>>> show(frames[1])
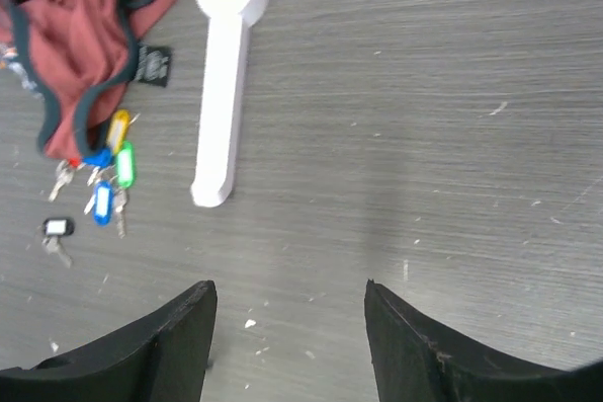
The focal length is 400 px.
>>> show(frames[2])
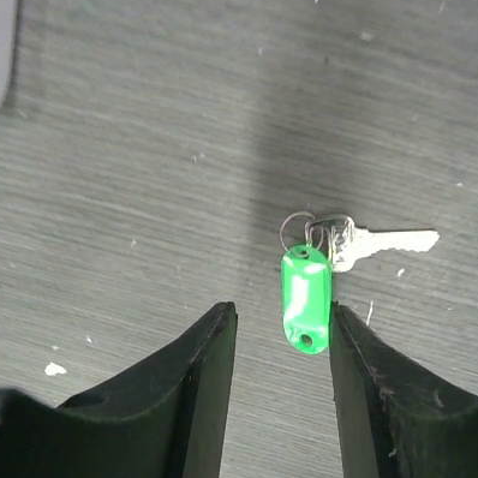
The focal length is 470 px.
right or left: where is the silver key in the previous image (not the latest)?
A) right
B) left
B)
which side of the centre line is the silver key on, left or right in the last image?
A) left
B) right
B)
